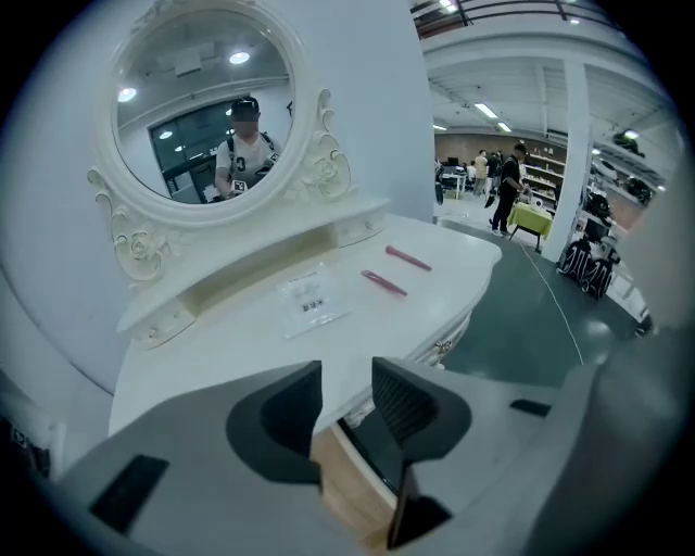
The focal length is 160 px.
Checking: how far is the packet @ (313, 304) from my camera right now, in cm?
27.7
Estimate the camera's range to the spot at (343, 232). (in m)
0.405
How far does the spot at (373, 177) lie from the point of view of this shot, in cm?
51.0
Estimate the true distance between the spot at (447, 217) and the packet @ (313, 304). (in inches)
140.3
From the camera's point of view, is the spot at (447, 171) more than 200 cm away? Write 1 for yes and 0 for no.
1
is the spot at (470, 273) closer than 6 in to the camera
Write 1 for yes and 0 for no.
0
